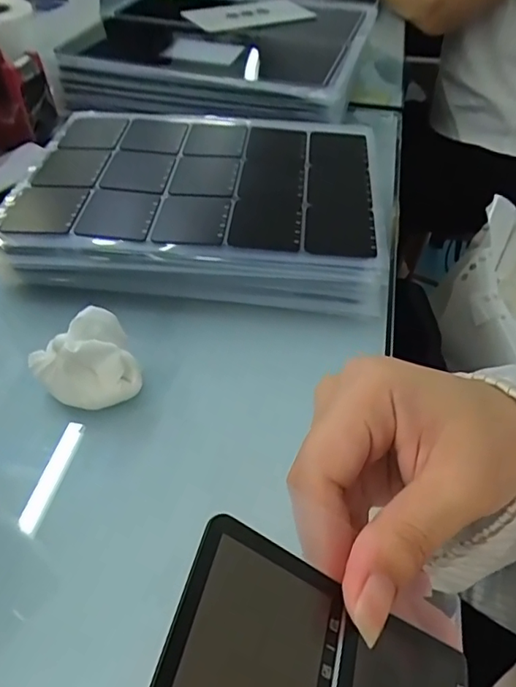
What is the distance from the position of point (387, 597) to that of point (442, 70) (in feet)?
3.726

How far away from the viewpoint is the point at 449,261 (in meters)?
1.640

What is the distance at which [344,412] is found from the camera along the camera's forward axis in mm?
175

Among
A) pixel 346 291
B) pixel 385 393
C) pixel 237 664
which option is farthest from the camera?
pixel 346 291

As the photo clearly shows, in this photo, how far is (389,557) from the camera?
15.1cm

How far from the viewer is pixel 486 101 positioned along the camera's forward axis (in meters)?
0.956

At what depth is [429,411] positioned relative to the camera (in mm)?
177

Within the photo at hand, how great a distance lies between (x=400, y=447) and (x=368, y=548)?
39mm

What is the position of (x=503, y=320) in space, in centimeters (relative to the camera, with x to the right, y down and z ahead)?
(31.6, -3.0, 67.9)

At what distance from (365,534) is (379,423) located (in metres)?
0.036

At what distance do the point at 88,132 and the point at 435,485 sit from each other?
1.411ft

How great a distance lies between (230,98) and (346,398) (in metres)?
0.458

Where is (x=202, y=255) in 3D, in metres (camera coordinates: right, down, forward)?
(-0.038, -0.060, 0.370)

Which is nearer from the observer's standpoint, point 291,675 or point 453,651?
point 291,675

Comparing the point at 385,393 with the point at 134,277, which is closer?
the point at 385,393

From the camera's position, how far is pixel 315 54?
0.636m

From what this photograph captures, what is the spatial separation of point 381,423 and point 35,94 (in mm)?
508

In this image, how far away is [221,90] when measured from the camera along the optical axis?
1.789 ft

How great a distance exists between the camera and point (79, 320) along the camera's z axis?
0.314 metres

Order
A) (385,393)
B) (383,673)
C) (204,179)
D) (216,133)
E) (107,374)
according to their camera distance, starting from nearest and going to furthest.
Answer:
(383,673)
(385,393)
(107,374)
(204,179)
(216,133)

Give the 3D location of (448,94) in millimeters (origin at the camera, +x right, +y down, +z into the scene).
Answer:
(365, -477, 1025)

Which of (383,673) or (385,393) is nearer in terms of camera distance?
(383,673)

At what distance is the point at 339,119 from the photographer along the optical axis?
52.8 cm
